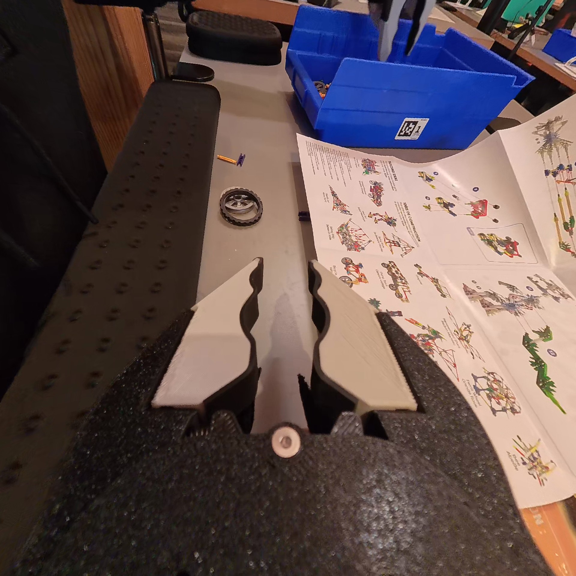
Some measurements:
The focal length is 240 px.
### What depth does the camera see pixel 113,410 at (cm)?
It's roughly 6.1cm from the lens.

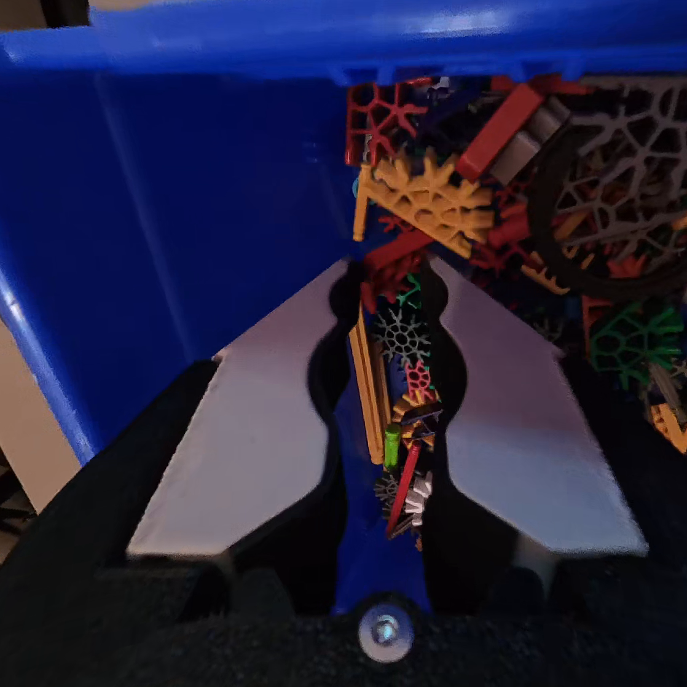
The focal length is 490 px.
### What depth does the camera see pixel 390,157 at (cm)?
It's roughly 13.3cm from the lens.

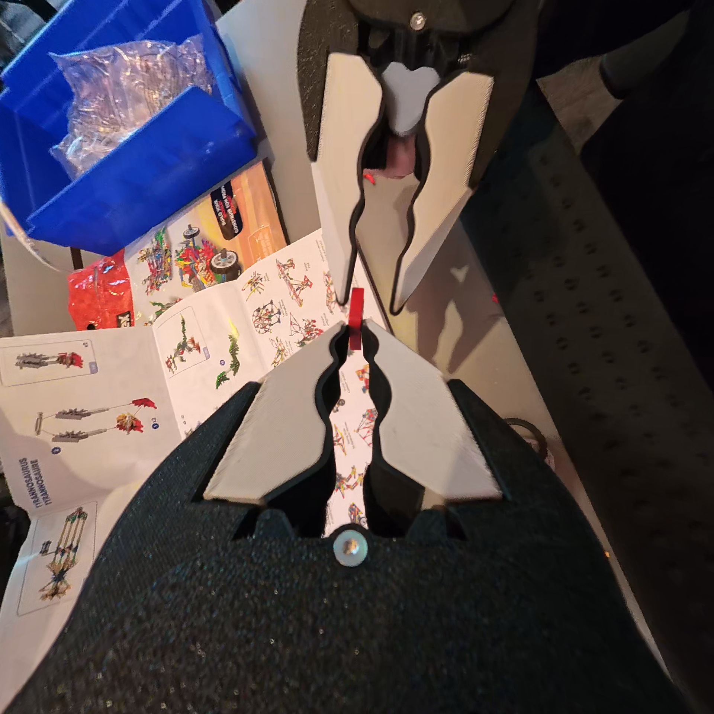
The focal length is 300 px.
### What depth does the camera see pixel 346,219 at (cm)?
It's roughly 13.8cm from the lens.

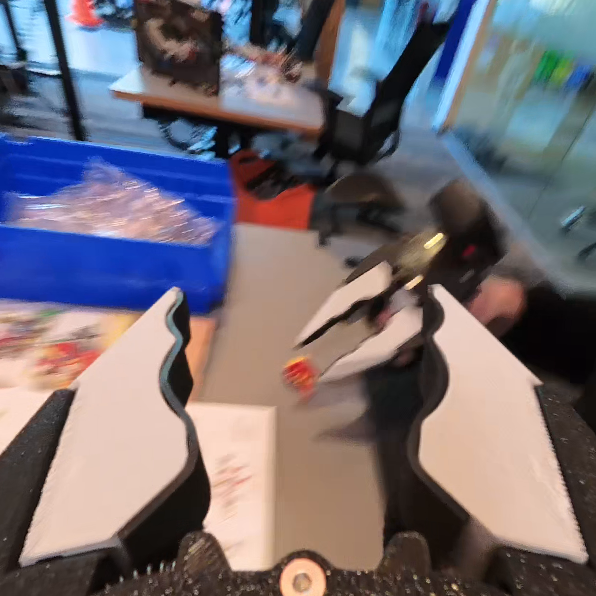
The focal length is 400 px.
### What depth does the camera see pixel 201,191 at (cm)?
It's roughly 57.8cm from the lens.

